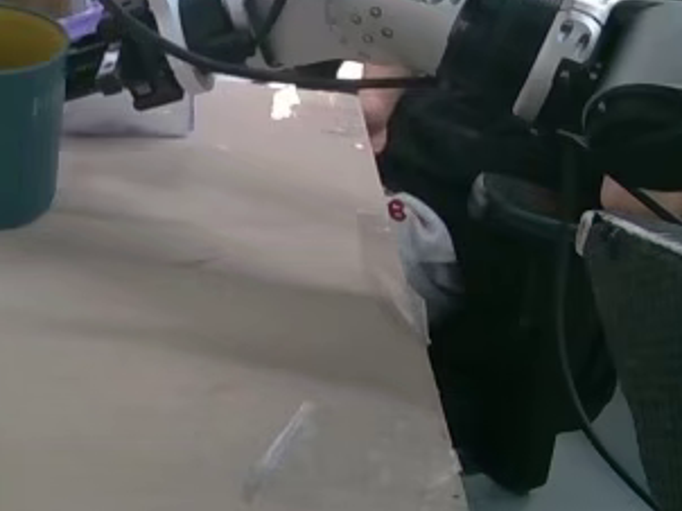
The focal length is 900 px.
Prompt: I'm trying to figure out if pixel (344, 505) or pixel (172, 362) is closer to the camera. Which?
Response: Pixel (344, 505).

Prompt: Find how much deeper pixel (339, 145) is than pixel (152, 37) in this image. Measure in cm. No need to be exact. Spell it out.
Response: Seventeen centimetres.

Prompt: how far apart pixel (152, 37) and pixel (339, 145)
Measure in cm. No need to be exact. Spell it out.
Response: Twenty centimetres.

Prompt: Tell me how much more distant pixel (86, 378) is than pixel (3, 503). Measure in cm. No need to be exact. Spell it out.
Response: Six centimetres.

